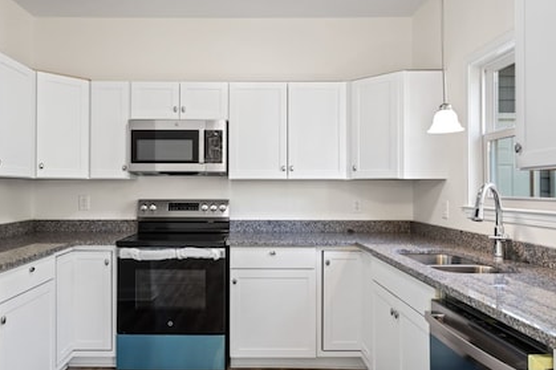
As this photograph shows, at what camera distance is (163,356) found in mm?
2770

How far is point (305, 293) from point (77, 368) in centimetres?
169

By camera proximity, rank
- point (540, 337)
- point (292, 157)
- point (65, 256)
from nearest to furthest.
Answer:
point (540, 337) → point (65, 256) → point (292, 157)

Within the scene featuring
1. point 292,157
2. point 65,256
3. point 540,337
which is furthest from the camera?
point 292,157

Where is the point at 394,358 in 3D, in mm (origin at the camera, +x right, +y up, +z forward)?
(606, -913, 2226)

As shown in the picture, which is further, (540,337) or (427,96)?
(427,96)

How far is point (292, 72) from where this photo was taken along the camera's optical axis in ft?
11.5

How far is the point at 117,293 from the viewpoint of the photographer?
2795mm

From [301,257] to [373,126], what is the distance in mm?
1099

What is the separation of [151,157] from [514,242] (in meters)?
2.40

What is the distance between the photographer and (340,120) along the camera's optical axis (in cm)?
323

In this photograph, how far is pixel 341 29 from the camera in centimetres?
353

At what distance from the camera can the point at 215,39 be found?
3.45 meters

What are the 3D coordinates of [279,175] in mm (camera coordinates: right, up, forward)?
(2, 72, 3213)

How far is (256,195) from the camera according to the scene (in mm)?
3472

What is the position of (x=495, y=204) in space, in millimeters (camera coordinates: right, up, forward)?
(1084, -100, 2162)

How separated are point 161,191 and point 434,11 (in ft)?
8.27

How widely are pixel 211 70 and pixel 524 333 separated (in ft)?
9.55

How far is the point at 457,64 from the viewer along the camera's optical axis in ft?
9.18

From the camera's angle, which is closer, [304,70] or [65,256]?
[65,256]

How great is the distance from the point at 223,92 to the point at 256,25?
0.72 meters

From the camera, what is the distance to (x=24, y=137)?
107 inches

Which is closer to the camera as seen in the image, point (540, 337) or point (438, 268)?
point (540, 337)
